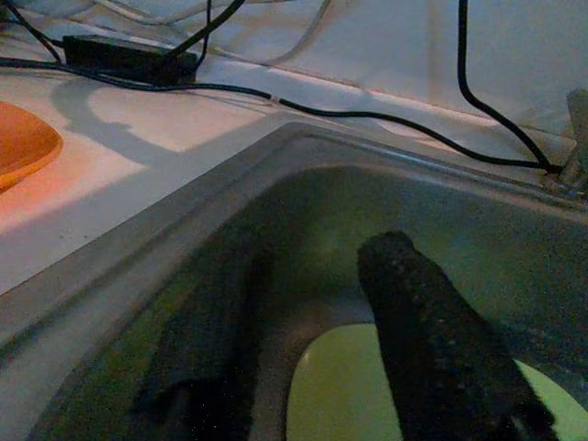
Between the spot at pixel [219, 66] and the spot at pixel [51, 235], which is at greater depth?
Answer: the spot at pixel [219, 66]
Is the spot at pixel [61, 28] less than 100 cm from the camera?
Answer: yes
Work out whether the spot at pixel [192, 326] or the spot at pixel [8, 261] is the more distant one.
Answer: the spot at pixel [8, 261]
